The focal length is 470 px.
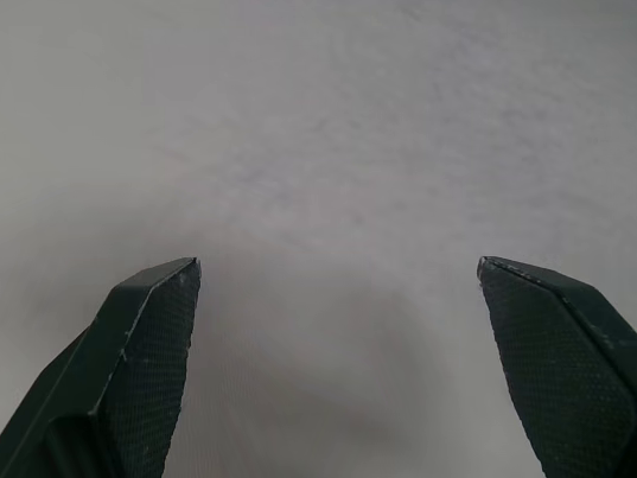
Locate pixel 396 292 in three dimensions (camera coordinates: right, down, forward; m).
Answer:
(0.024, 0.017, 0.149)

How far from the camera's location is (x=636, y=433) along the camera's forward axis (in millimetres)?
59

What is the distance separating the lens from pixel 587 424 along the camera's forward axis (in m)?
0.07

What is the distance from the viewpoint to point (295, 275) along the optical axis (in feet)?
0.50

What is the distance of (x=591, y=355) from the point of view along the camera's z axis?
0.07 m

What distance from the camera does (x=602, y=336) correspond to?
0.222ft

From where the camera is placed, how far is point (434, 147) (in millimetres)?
203

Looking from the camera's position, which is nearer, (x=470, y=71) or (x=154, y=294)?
(x=154, y=294)

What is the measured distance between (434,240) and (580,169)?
0.09 meters

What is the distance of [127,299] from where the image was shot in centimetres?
7.2

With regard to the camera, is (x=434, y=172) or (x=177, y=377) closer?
(x=177, y=377)

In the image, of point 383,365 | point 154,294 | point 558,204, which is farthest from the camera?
point 558,204

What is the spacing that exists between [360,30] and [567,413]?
0.23 metres

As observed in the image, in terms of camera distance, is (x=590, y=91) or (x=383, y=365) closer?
(x=383, y=365)

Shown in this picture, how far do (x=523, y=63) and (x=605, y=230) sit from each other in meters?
0.11

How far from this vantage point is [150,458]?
69 millimetres

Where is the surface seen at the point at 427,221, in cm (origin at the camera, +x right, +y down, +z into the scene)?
(4.0, -0.7, 17.4)

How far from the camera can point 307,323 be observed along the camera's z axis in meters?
0.14

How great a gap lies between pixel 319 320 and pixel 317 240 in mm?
33

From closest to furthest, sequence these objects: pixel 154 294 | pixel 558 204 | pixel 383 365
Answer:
pixel 154 294 < pixel 383 365 < pixel 558 204

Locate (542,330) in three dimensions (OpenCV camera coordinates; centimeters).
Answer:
(3.7, 1.5, 7.9)

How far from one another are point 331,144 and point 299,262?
0.06 metres

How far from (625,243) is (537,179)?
0.131 ft
